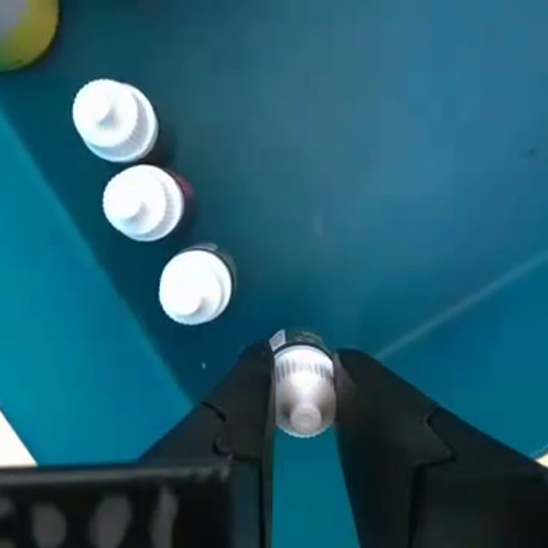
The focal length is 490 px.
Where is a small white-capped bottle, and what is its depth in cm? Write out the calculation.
Location: (116, 122)
Opposite edges: (114, 81), (114, 162)
Span in pixels = 162 - 81 = 81 px
True span ≈ 1.8 cm
Depth = focal length × true span / span in pixels = 490 × 1.8 / 81 = 10.9 cm
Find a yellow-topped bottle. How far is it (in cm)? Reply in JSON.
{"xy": [2, 31], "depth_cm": 12.1}
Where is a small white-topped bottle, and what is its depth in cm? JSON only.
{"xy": [146, 200], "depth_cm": 10.8}
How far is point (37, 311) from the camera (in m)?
0.110
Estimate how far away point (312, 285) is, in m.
0.155
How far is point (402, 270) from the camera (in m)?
0.155
